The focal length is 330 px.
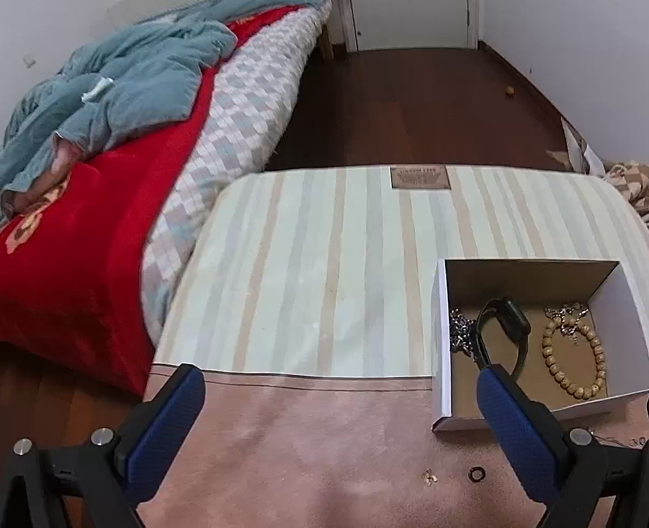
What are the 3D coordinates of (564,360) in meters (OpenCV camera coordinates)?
(0.219, 0.088, 0.235)

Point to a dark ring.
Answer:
(477,473)

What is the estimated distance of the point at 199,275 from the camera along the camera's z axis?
36.7 centimetres

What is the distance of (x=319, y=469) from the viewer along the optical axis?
0.228 m

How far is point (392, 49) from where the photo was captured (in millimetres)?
1903

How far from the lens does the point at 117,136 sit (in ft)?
1.791

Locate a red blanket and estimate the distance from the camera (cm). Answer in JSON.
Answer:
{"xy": [57, 238], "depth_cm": 39.0}

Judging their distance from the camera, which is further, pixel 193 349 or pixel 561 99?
pixel 561 99

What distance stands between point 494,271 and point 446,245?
0.313ft

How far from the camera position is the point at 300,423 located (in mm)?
254

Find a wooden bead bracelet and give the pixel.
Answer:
(573, 356)

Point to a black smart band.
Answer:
[503, 330]

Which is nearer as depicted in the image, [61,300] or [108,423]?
[61,300]

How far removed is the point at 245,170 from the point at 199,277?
219 mm

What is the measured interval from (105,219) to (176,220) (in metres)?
0.114

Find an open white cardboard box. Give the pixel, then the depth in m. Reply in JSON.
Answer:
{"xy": [439, 335], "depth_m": 0.219}

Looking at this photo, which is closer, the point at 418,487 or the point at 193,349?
the point at 418,487

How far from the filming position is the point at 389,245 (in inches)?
13.64

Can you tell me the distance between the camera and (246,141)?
53.2 centimetres

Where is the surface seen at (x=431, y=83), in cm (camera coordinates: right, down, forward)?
(55.6, -96.5, 150.3)

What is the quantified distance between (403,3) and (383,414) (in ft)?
7.689

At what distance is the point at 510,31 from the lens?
1313 mm
